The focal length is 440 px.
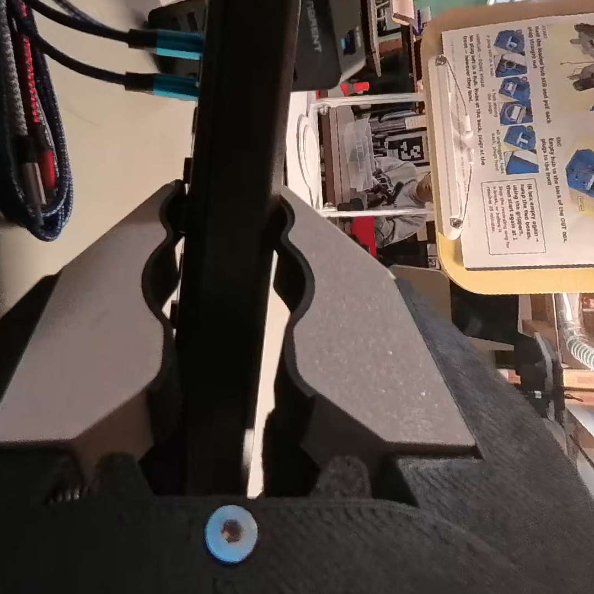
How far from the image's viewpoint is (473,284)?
0.529 m

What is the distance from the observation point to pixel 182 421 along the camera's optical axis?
0.384ft

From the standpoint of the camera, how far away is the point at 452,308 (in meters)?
1.925

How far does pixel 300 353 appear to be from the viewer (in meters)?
0.081

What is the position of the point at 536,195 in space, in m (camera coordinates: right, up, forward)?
(0.254, 0.117, 0.516)

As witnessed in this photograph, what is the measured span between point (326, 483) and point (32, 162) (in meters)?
0.129

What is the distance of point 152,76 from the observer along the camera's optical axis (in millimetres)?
123

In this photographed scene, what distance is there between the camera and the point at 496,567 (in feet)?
0.191

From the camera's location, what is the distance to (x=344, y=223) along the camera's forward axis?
6.030ft

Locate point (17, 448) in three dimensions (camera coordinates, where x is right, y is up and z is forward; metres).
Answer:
(-0.040, -0.021, 0.062)

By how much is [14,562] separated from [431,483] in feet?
0.170

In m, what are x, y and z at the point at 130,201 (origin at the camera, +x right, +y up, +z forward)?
(-0.080, 0.046, 0.198)

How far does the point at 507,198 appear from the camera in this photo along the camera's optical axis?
518 millimetres

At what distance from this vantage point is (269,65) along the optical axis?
0.336ft
